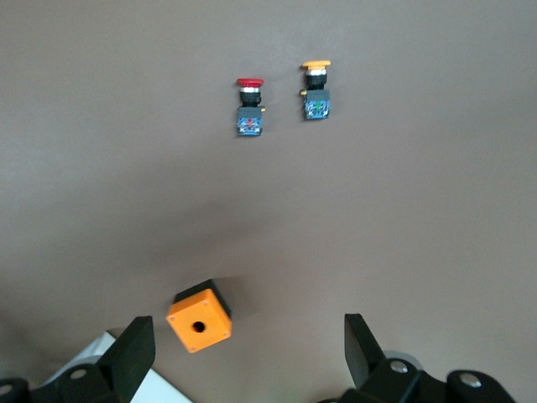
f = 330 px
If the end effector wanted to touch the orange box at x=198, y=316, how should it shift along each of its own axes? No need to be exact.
It's 10 cm to the left, 15 cm down and 32 cm forward.
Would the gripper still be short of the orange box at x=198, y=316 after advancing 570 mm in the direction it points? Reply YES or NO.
NO
